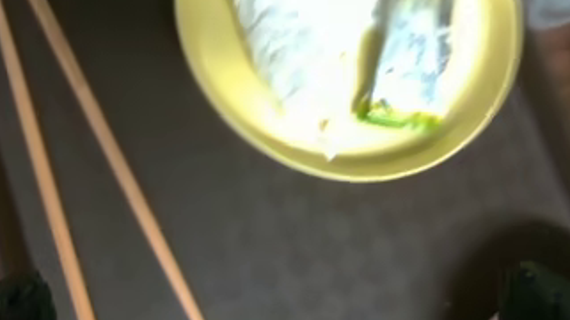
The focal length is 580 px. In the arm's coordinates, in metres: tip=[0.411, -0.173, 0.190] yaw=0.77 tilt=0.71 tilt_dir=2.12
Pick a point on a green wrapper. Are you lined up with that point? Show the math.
Green wrapper: pixel (418, 24)
Going straight down, the gripper lands at: (191, 256)
Offset right in the picture ≈ 0.106 m
Offset up in the picture ≈ 0.114 m
Picture right, in the arm's axes = (cos(yaw), sin(yaw)) = (cos(0.77), sin(0.77)) = (0.718, 0.696)
Picture up, in the arm's axes = (-sin(yaw), cos(yaw)) = (-0.696, 0.718)
Move = offset right · picture right + offset up · picture up = 0.106 · (0.718, 0.696) + 0.114 · (-0.696, 0.718) = (-0.003, 0.156) m
Goal = tip + move = (0.411, -0.173) + (-0.003, 0.156) = (0.408, -0.017) m
Distance to move = √((-0.003)² + 0.156²) = 0.156 m
Lined up (within 0.02 m)? 0.156 ≥ 0.02, so no
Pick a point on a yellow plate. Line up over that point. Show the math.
Yellow plate: pixel (228, 79)
Going straight down, the gripper lands at: (191, 256)
Offset right in the picture ≈ 0.014 m
Offset up in the picture ≈ 0.084 m
Picture right, in the arm's axes = (cos(yaw), sin(yaw)) = (cos(0.77), sin(0.77)) = (0.718, 0.696)
Picture up, in the arm's axes = (-sin(yaw), cos(yaw)) = (-0.696, 0.718)
Move = offset right · picture right + offset up · picture up = 0.014 · (0.718, 0.696) + 0.084 · (-0.696, 0.718) = (-0.048, 0.070) m
Goal = tip + move = (0.411, -0.173) + (-0.048, 0.070) = (0.363, -0.103) m
Distance to move = √((-0.048)² + 0.070²) = 0.085 m
Lined up before the move (within 0.02 m)? 0.085 ≥ 0.02, so no
